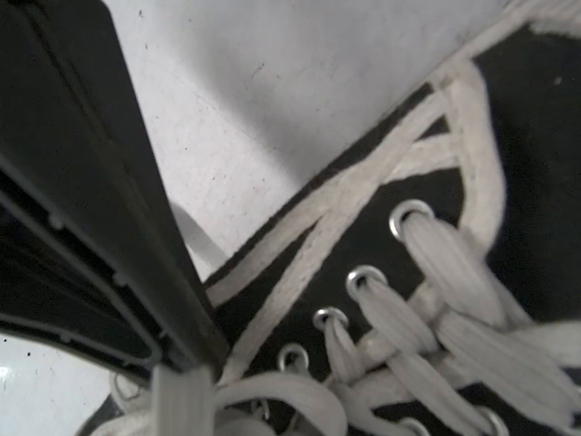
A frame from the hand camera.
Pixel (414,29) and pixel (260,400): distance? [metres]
approx. 0.106 metres

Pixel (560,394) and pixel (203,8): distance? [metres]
approx. 0.168 metres

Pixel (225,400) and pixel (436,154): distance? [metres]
approx. 0.065 metres

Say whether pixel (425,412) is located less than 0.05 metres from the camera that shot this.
no

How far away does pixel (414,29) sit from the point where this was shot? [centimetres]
approx. 12.5 centimetres

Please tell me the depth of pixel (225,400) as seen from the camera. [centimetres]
approx. 8.8 centimetres

